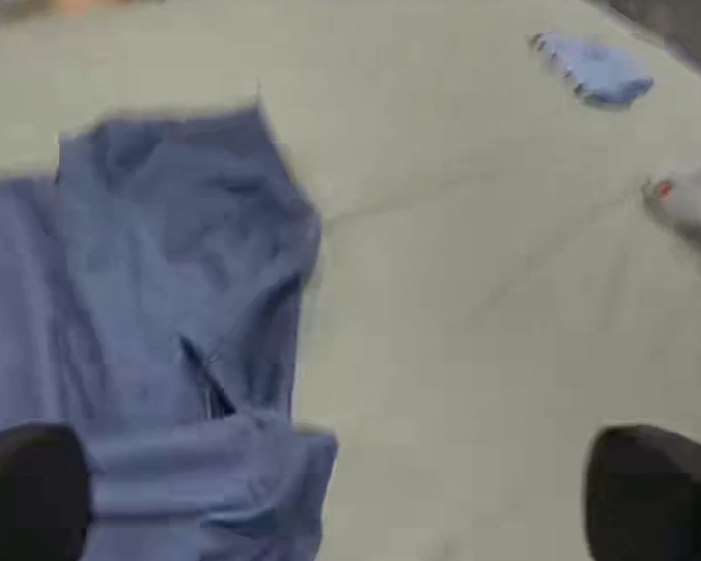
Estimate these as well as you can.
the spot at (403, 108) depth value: 17.6 inches
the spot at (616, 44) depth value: 24.6 inches
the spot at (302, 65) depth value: 20.4 inches
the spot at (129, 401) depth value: 8.8 inches
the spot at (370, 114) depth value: 17.1 inches
